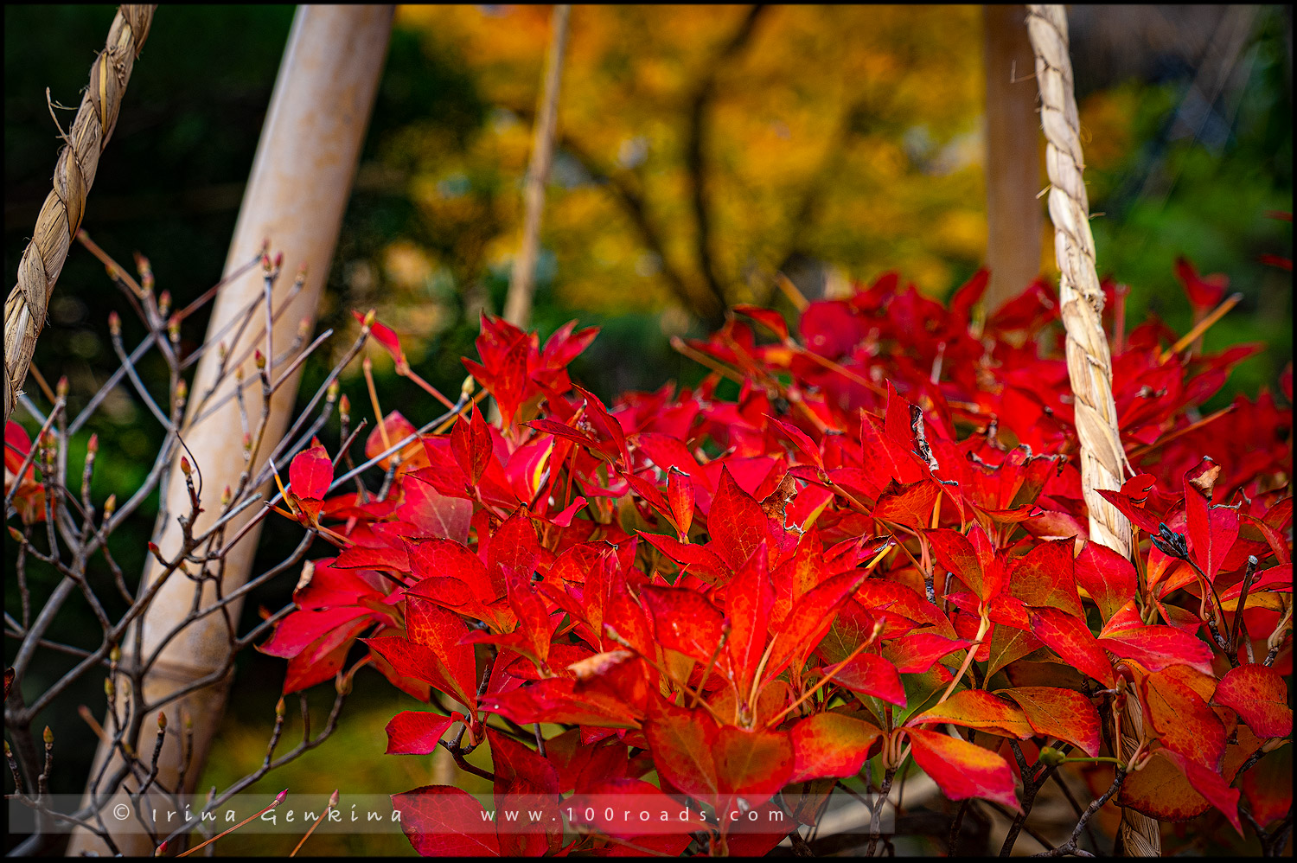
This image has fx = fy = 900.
the red leaf @ (x=560, y=705) max extent:
0.06 m
